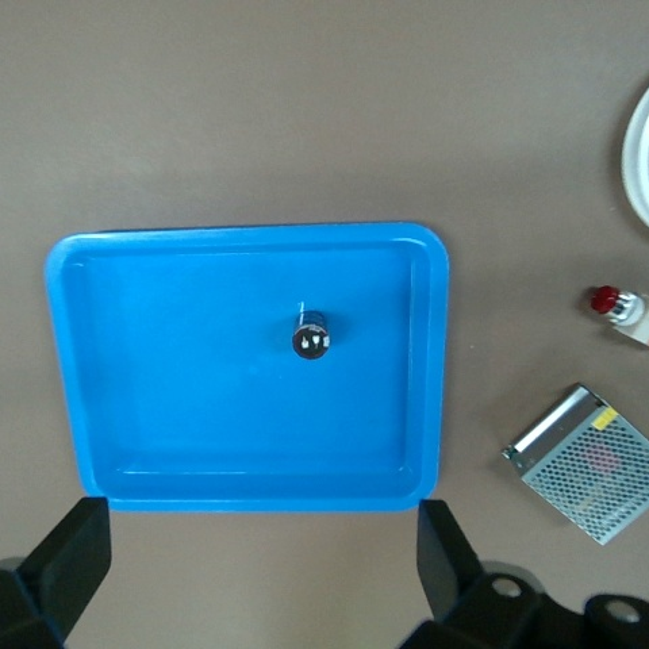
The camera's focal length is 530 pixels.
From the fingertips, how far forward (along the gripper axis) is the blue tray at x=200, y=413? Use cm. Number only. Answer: 33.0
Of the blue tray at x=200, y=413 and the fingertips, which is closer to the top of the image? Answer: the blue tray at x=200, y=413
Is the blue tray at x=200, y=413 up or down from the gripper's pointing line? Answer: down
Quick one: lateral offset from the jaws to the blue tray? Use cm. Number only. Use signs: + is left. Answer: 8.1
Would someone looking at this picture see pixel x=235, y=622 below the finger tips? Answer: yes
